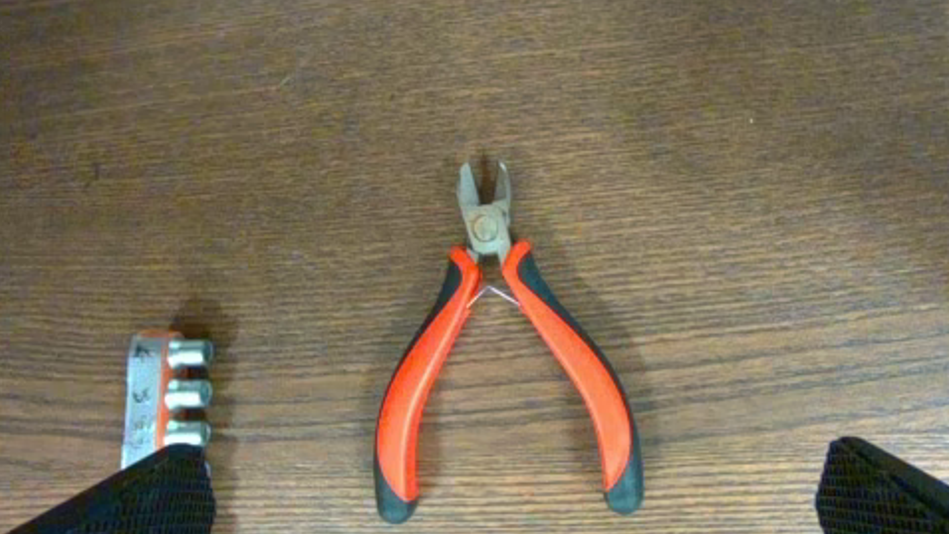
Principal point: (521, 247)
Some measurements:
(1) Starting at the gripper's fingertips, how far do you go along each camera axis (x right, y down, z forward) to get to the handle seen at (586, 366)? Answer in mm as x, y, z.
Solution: (19, -1, 85)
